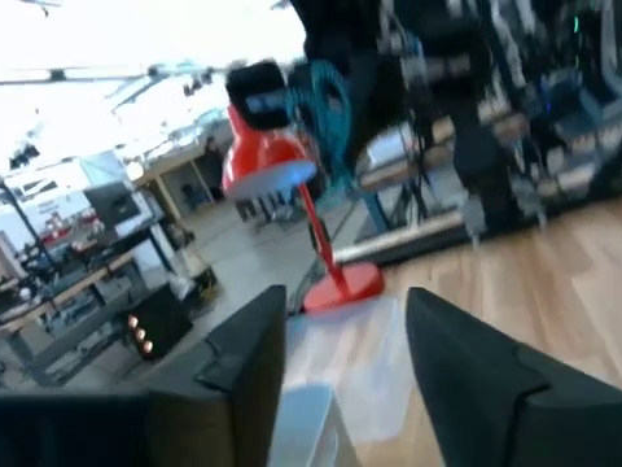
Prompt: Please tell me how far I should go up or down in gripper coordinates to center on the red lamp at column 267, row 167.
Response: 4 centimetres down

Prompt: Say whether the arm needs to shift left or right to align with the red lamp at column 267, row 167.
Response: Left

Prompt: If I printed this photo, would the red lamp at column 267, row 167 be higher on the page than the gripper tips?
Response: Yes

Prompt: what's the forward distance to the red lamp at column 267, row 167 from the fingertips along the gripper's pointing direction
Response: 41 centimetres

